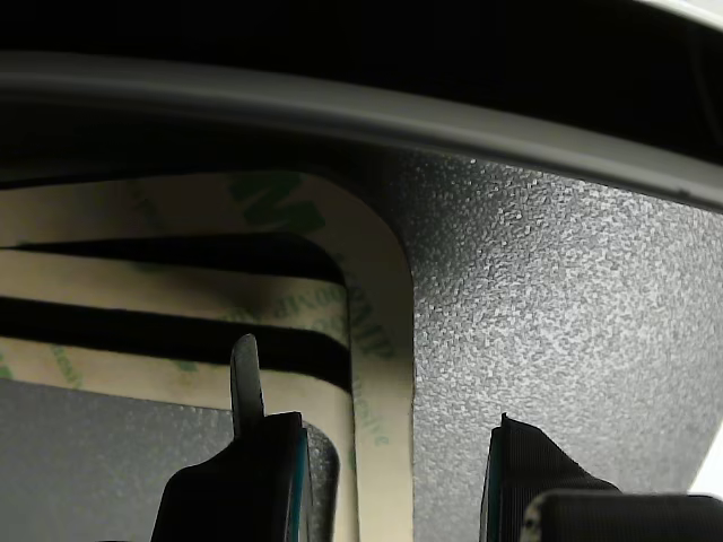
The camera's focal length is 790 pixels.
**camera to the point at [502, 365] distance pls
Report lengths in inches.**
6.3 inches

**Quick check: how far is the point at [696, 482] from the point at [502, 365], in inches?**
2.7 inches

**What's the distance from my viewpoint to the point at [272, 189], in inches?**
4.6 inches

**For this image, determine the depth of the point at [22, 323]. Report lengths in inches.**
5.8 inches

